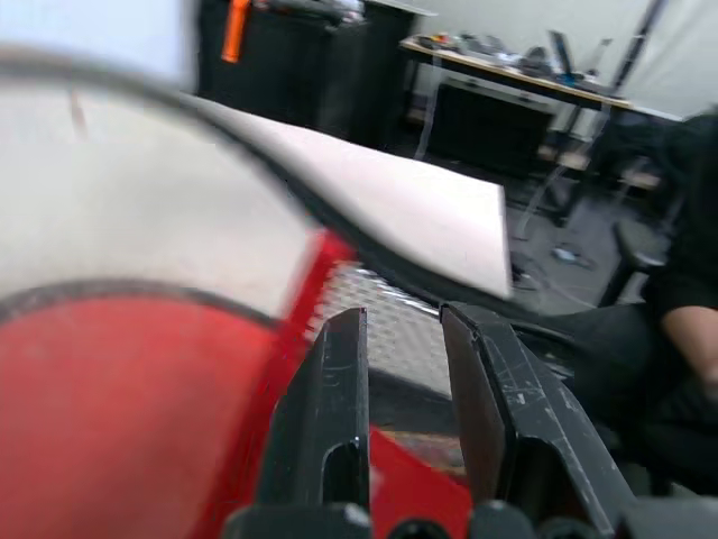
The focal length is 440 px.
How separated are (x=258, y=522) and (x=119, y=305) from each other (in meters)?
0.215

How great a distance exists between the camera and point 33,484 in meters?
0.163

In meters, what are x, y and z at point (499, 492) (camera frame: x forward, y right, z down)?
(0.068, 0.022, 0.034)

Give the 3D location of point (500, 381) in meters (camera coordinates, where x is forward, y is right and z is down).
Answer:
(0.070, 0.023, 0.017)

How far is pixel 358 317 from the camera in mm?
91

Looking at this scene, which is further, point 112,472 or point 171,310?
point 171,310

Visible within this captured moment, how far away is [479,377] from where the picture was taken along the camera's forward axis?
0.074 metres

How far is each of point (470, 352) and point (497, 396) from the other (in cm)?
1.2

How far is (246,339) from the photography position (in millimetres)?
230

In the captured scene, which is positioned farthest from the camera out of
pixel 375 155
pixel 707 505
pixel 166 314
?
pixel 375 155

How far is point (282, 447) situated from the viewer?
0.065 metres

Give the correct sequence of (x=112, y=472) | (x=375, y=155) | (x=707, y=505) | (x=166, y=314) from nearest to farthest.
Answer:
1. (x=707, y=505)
2. (x=112, y=472)
3. (x=166, y=314)
4. (x=375, y=155)

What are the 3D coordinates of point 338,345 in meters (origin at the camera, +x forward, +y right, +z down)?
(0.080, -0.004, 0.013)

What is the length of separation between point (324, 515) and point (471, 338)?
0.040 m

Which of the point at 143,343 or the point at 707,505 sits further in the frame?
the point at 143,343

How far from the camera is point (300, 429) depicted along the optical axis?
66 mm

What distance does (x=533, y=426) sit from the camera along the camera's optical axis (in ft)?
0.213

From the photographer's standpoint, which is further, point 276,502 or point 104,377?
point 104,377

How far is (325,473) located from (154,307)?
20.7cm

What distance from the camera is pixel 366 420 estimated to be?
66mm

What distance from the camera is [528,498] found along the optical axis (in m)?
0.067

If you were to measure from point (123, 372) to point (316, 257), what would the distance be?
0.398 feet
